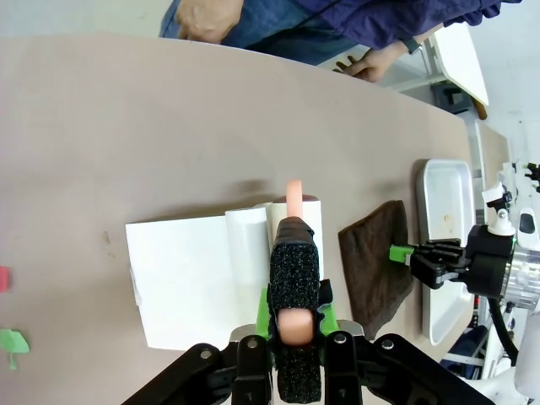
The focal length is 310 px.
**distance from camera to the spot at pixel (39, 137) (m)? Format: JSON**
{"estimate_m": 0.176}

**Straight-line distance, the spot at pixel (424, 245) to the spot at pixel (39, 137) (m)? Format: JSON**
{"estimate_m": 0.460}

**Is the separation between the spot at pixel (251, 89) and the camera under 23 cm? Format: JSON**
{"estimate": false}

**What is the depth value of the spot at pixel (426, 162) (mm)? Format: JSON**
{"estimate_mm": 489}

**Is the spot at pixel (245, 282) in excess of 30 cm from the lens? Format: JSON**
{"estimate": false}

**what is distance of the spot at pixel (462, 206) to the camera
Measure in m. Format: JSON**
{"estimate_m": 0.663}

